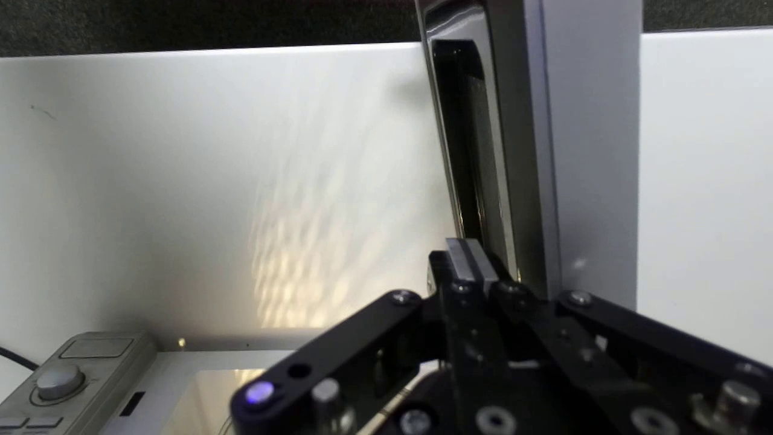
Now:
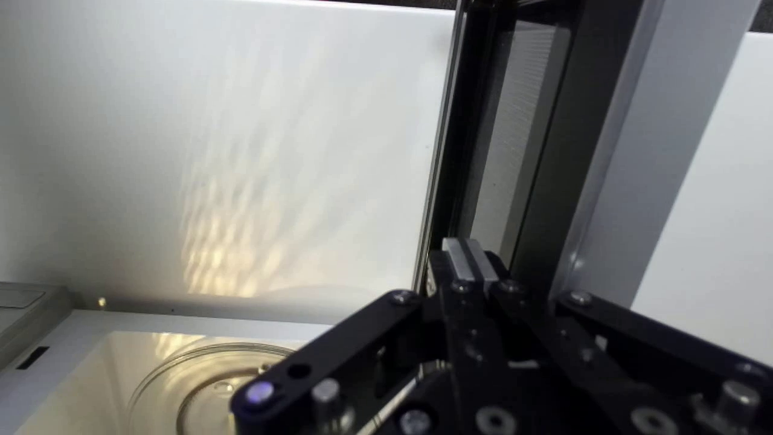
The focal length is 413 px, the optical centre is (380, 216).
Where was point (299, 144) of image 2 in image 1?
[362, 180]
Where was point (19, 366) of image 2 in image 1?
[122, 413]
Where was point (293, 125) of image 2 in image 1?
[355, 162]
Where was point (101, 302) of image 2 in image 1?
[181, 343]
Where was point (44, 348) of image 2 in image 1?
[141, 393]
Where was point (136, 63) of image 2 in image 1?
[206, 119]
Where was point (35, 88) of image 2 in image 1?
[114, 152]
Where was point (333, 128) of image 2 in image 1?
[393, 162]
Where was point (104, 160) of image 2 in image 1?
[179, 211]
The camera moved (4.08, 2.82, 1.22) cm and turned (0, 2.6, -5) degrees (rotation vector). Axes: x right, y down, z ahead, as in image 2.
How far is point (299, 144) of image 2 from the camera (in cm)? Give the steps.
Same point in image 1: (362, 180)
Lens distortion: small
With the camera's turn undone = (362, 180) rotated by (0, -2.6, 5) degrees = (346, 178)
Disparity in x = 346 - 299 = 47 px
Pixels from centre = 346 - 380 = -34 px
Depth = (focal length · move right - pixels from centre · move ahead) / disparity = (413 · 4.08 - (-34) · 1.22) / 47 = (1685.04 - (-41.48)) / 47 = 1726.52 / 47 = 36.7 cm
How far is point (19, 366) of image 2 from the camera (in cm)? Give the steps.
Same point in image 1: (122, 413)
Lens distortion: small
With the camera's turn undone = (122, 413) rotated by (0, -2.6, 5) degrees = (78, 394)
Disparity in x = 78 - 19 = 59 px
Pixels from centre = 78 - 380 = -302 px
Depth = (focal length · move right - pixels from centre · move ahead) / disparity = (413 · 4.08 - (-302) · 1.22) / 59 = (1685.04 - (-368.44)) / 59 = 2053.48 / 59 = 34.8 cm
